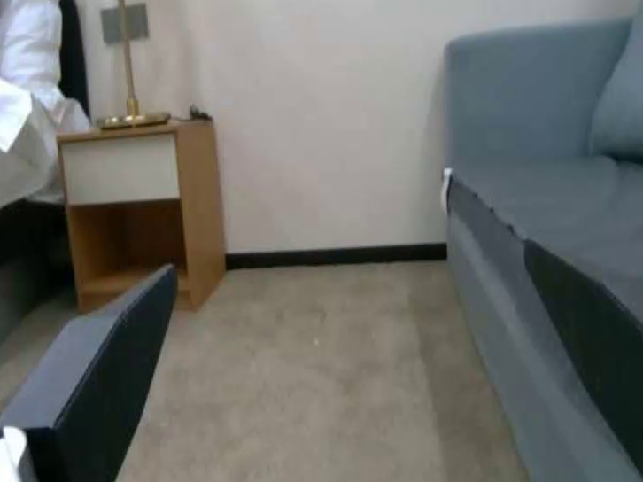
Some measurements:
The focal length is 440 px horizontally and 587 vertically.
How far away does pixel (19, 284) sit from the point where this was shot?
Options: 4.41 metres | 2.44 metres | 1.35 metres
Answer: 1.35 metres
How far is pixel (242, 134) to pixel (616, 164)?
Options: 1.14 metres | 0.25 metres | 0.54 metres
Answer: 1.14 metres
What margin of depth does pixel (242, 134) have over pixel (360, 472)?
Options: 0.83 metres | 1.58 metres | 0.43 metres
Answer: 0.83 metres
